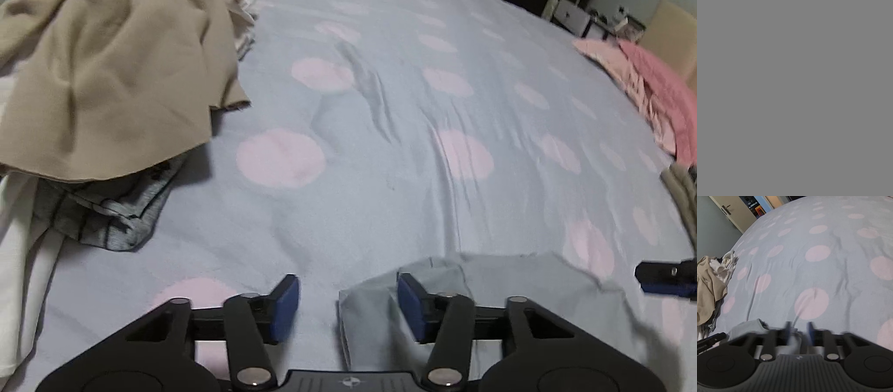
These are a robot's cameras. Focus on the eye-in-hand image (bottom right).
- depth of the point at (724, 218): 126.6 cm.
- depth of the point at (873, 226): 25.4 cm.
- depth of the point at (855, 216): 31.9 cm.
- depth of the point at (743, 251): 61.6 cm.
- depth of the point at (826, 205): 48.7 cm.
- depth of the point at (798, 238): 37.6 cm.
